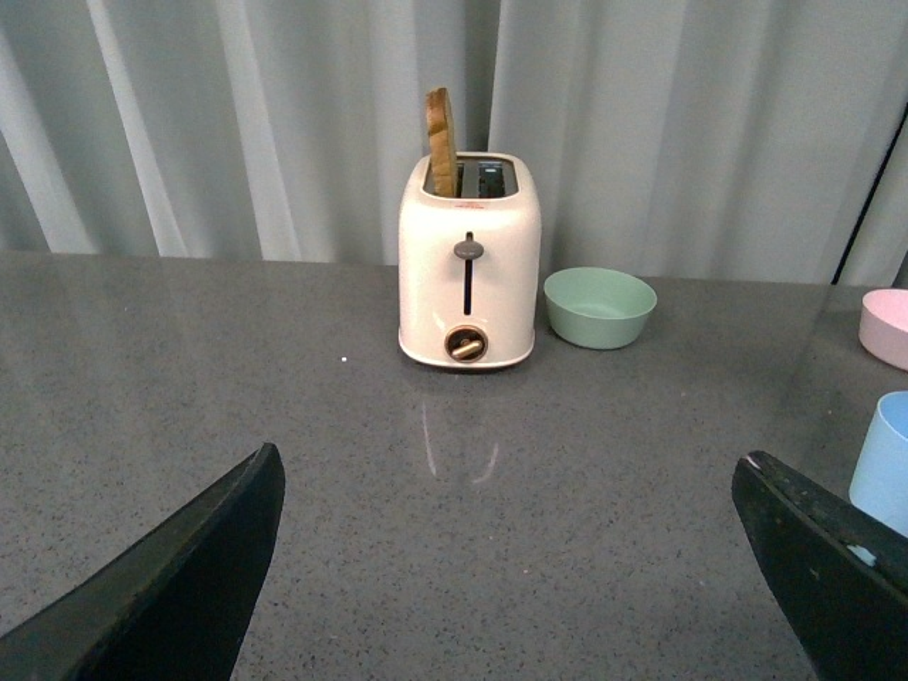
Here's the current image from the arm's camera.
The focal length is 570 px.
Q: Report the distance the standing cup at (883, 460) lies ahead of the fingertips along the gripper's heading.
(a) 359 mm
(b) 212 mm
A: (b) 212 mm
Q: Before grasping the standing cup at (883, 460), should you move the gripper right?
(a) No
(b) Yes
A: (b) Yes
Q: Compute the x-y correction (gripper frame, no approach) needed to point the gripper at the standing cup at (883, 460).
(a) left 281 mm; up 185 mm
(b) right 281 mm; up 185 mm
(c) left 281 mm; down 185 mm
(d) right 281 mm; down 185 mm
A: (d) right 281 mm; down 185 mm
